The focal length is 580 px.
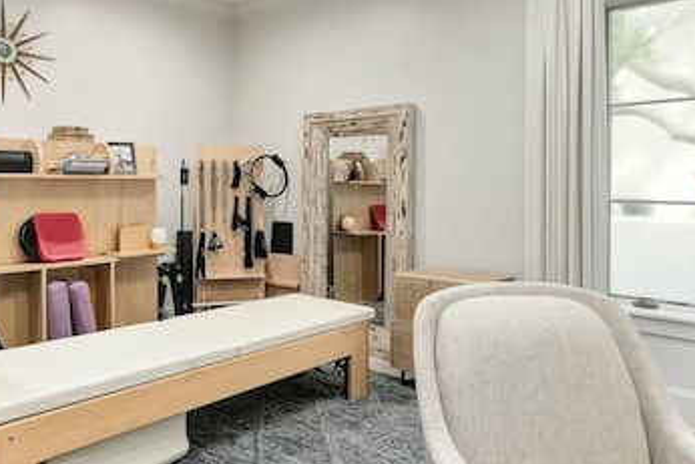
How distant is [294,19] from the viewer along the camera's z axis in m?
5.11

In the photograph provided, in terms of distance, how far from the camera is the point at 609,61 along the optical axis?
387 centimetres

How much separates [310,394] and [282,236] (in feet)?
5.77

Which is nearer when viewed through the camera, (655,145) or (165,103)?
(655,145)

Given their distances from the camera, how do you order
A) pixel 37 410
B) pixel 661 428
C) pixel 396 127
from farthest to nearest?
pixel 396 127 → pixel 37 410 → pixel 661 428

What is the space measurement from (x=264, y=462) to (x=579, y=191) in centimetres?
235

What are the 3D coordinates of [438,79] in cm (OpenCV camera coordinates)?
(62, -111, 435)

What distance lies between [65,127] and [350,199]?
2303 mm

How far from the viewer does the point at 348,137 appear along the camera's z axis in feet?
15.8

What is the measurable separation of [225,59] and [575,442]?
4790 mm

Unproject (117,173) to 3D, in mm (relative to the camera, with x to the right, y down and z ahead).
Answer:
(-1757, -442, 4185)

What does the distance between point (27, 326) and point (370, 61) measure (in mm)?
3292

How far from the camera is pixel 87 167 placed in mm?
3901

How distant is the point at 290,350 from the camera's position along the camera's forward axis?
125 inches

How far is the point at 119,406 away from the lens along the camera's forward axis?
2282mm

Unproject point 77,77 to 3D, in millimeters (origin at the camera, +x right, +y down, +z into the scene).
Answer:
(-2116, -1212, 4189)

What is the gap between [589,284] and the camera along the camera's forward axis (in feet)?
12.3

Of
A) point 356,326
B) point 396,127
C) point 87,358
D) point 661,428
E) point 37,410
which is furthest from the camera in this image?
point 396,127

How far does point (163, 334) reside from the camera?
291 centimetres

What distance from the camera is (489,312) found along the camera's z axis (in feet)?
5.55

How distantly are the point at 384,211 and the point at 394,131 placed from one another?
0.62 metres

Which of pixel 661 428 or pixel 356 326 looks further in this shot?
pixel 356 326
